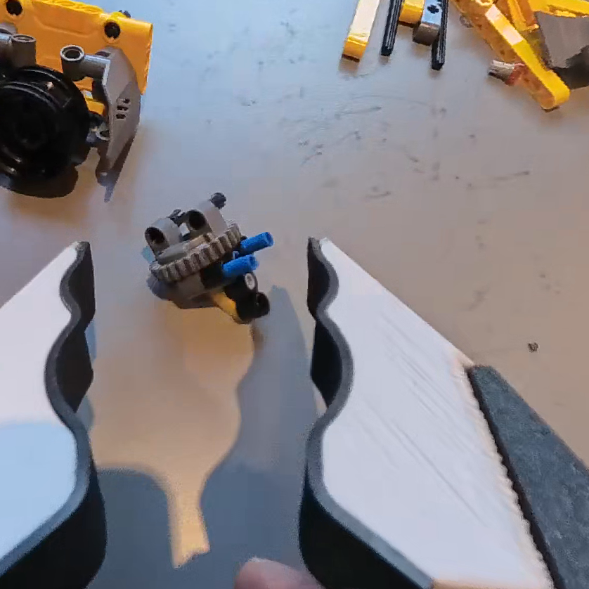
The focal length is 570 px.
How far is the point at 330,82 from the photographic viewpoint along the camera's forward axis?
0.229m

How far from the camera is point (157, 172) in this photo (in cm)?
19.2

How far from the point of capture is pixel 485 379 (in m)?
0.098

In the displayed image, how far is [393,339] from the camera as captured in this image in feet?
0.344

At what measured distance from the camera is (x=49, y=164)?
17.0 centimetres

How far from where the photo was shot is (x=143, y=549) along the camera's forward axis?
14.3cm

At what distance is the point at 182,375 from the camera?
0.165 meters

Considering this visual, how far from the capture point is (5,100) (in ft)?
0.512
